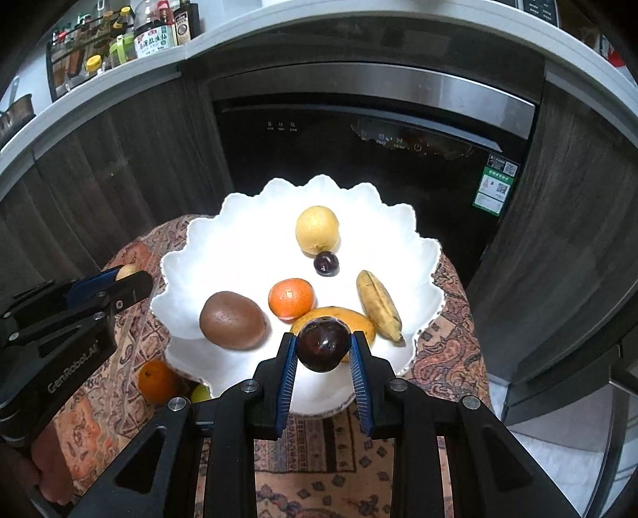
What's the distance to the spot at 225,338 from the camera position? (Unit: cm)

20.2 cm

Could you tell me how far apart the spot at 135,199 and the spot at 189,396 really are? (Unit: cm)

44.9 cm

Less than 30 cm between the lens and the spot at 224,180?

no

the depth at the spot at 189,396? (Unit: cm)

20.1 cm

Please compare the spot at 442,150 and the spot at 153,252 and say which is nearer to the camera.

the spot at 442,150

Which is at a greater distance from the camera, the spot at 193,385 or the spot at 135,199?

the spot at 135,199

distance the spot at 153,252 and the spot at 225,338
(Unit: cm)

26.7 cm

